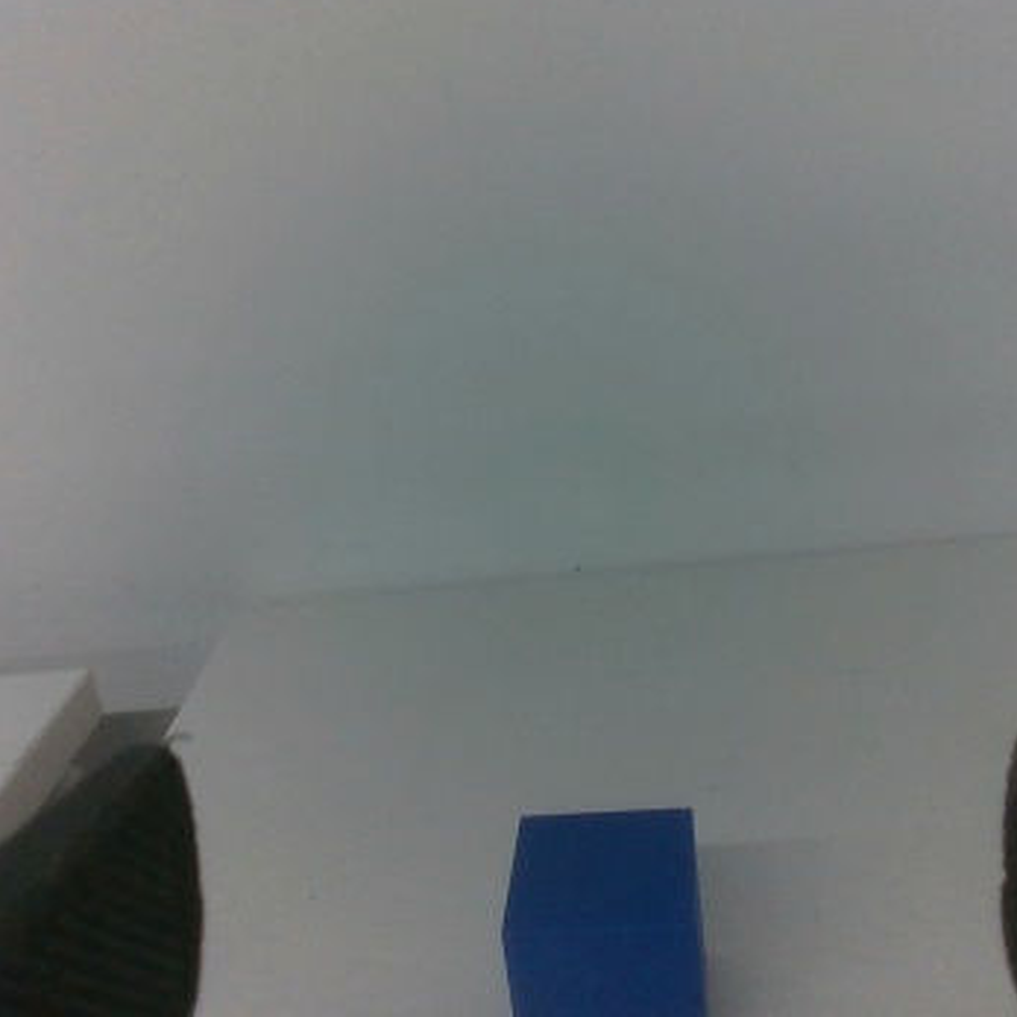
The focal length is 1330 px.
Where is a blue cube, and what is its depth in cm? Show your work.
Pixel: (605, 956)
Edge pixels: (505, 912), (699, 912)
Apparent span = 699 - 505 = 194 px
Real span ≈ 5.0 cm
Depth = focal length * real span / apparent span = 1330 * 5.0 / 194 = 34.3 cm
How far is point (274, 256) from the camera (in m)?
0.59
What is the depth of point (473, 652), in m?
0.59
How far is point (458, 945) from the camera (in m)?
0.41
